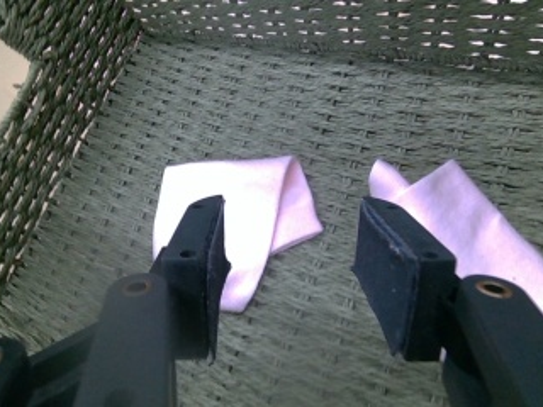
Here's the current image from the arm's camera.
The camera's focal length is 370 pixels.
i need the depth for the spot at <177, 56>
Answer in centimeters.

29.3 cm

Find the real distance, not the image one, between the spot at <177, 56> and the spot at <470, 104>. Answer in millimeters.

215 mm

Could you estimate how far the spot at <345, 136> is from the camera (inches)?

9.0 in

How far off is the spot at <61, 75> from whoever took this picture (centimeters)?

25.8 cm

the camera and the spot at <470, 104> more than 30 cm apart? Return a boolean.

false

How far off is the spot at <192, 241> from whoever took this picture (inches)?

3.1 in

